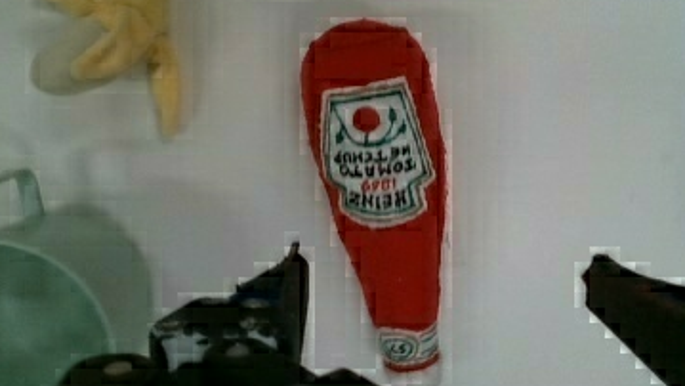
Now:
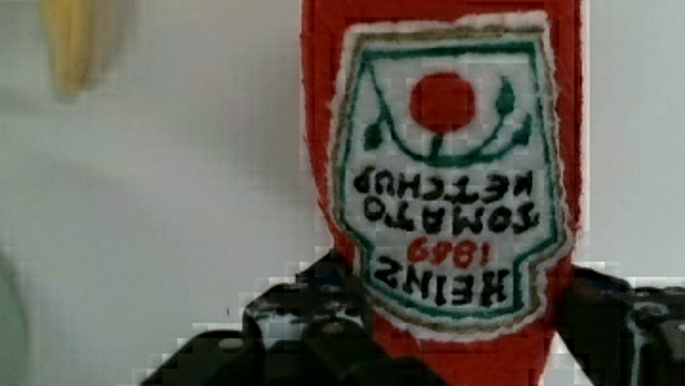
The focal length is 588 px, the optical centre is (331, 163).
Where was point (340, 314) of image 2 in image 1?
on the gripper
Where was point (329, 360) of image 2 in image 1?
on the gripper
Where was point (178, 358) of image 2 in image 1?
on the gripper
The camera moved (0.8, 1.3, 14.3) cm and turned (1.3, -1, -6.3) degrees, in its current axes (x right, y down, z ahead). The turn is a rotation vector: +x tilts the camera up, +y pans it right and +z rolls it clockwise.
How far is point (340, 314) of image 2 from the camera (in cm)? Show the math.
Match in image 1: it moves with the camera, so can't triangulate
Depth by eye ≈ 11.7 cm
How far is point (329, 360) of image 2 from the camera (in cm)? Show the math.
Match in image 1: it moves with the camera, so can't triangulate
Depth by eye ≈ 9.9 cm
